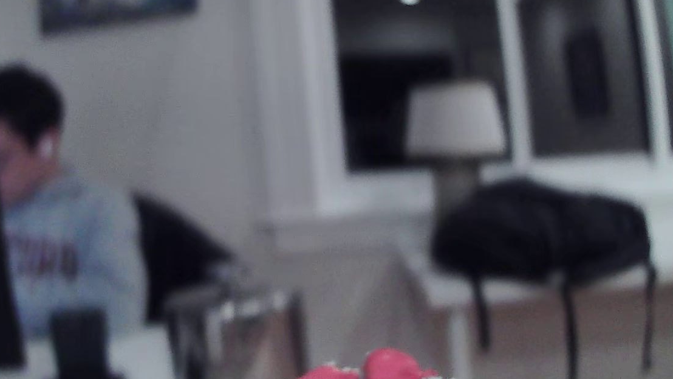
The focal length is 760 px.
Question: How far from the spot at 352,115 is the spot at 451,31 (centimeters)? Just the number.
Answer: 37

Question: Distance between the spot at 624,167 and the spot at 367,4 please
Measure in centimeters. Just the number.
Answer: 88

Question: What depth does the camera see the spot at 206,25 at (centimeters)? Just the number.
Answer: 203

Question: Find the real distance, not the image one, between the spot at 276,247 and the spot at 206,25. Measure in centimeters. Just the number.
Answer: 65

